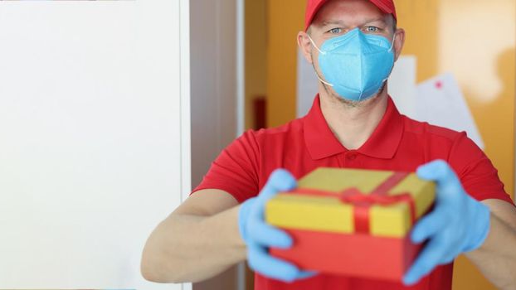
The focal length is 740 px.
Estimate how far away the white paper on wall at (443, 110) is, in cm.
213.7
